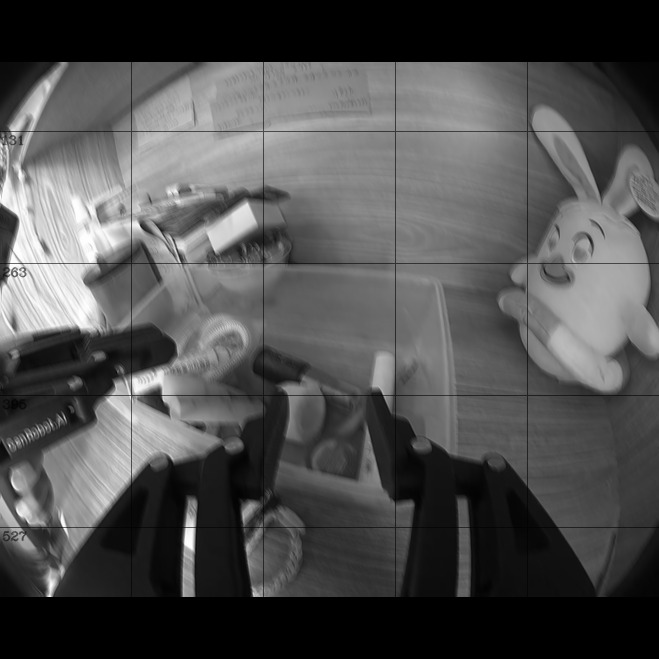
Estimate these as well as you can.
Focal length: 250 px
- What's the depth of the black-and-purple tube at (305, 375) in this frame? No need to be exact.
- Roughly 19 cm
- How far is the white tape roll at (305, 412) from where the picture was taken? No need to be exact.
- Roughly 16 cm
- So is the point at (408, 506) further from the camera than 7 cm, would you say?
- Yes
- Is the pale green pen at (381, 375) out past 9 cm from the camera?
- Yes
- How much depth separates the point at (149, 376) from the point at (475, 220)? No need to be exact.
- Roughly 11 cm
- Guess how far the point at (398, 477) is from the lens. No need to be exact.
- Roughly 7 cm
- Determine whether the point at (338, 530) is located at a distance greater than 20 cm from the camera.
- No
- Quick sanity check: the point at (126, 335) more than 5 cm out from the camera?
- Yes
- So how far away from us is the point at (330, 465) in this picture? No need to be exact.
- Roughly 15 cm
